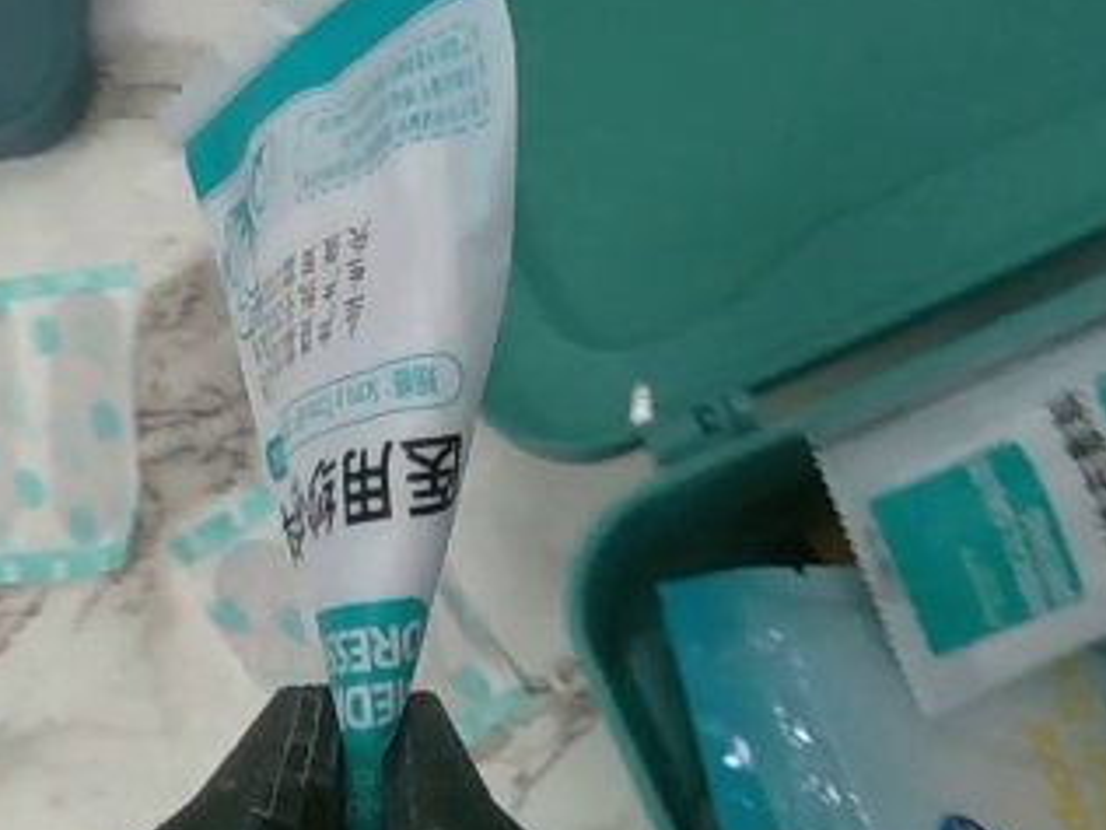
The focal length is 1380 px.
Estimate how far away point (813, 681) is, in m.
0.28
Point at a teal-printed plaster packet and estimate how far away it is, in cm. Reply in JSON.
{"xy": [29, 355], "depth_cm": 39.2}
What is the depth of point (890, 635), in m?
0.27
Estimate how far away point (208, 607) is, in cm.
37.6
